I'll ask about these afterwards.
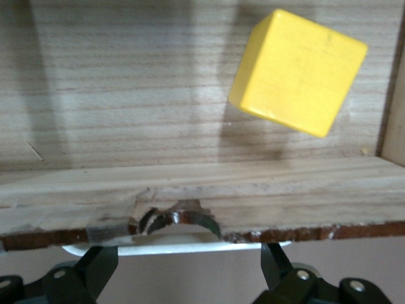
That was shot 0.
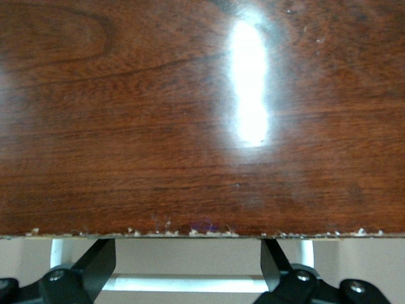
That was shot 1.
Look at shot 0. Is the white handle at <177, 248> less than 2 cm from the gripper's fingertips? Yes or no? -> Yes.
